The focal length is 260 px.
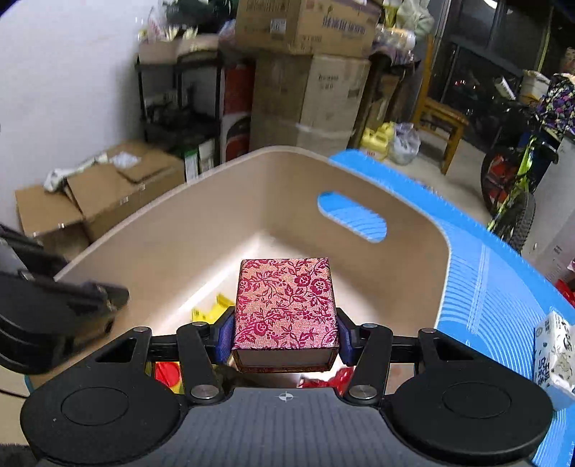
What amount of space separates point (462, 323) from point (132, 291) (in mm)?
374

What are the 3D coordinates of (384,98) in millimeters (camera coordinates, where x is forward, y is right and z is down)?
(1273, 561, -879)

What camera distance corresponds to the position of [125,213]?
73.3 centimetres

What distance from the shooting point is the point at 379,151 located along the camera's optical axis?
1329mm

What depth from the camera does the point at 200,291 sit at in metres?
0.27

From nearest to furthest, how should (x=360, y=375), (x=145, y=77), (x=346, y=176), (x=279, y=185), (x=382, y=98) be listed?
(x=360, y=375), (x=346, y=176), (x=279, y=185), (x=145, y=77), (x=382, y=98)

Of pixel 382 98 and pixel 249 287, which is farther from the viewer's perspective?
pixel 382 98

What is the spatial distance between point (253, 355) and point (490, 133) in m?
3.27

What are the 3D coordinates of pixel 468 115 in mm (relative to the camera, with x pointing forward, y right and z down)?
(2130, 1975, -1488)

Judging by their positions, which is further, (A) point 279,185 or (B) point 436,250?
(A) point 279,185

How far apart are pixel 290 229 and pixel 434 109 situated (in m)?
1.75

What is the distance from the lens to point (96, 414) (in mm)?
41

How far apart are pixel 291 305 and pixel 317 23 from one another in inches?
32.26

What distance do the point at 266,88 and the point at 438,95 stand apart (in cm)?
238.3

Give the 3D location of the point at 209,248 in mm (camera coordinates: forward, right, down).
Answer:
(263, -77, -5)

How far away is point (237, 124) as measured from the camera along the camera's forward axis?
97.9 centimetres

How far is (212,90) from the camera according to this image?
2.780 ft

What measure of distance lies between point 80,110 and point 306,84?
2.755 ft

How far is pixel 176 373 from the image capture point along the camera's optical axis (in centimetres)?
19.1

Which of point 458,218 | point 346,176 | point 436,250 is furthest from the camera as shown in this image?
point 458,218

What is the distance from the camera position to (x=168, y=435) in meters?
0.04

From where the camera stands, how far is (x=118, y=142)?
0.91 meters

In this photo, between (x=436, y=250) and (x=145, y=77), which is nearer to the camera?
(x=436, y=250)
